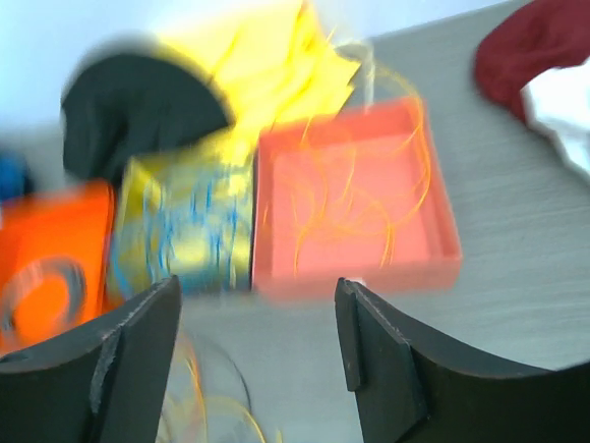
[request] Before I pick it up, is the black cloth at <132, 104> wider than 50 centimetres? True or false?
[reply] false
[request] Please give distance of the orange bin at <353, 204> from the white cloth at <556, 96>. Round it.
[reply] roughly 21 centimetres
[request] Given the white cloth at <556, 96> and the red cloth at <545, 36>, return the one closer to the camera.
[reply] the white cloth
